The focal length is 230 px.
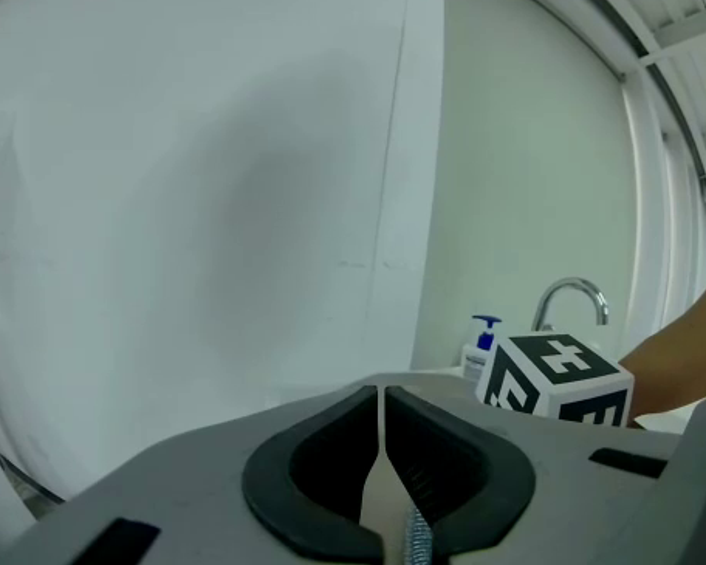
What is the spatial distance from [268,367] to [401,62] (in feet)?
2.035

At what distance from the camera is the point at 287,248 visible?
36.2 centimetres

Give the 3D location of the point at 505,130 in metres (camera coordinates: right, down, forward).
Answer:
(0.420, -0.427, 0.501)

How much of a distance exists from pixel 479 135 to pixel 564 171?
1.202 ft

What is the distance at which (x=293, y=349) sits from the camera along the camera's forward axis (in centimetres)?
38.3

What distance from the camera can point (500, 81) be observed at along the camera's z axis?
481 millimetres

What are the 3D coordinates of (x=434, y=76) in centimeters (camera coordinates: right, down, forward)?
(15.6, -41.6, 35.6)

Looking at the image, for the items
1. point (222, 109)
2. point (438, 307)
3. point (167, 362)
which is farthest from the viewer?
point (438, 307)

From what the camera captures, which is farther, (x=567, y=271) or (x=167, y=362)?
(x=567, y=271)

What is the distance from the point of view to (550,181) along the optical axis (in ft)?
1.756

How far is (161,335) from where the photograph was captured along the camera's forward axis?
346 mm

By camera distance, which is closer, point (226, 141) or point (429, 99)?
point (226, 141)

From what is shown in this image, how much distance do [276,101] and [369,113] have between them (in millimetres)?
160

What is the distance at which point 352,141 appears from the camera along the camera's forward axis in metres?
0.354

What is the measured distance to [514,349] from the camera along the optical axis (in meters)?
0.123

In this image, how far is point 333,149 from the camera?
1.153ft

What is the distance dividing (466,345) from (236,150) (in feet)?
1.654

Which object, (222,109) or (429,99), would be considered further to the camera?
(429,99)

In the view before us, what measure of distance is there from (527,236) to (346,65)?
60.8 cm

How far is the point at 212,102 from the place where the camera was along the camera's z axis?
307 mm

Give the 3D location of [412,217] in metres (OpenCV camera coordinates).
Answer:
(0.103, -0.114, 0.388)

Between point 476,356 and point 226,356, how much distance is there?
418 mm

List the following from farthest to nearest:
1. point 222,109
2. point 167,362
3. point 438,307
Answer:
point 438,307 → point 167,362 → point 222,109
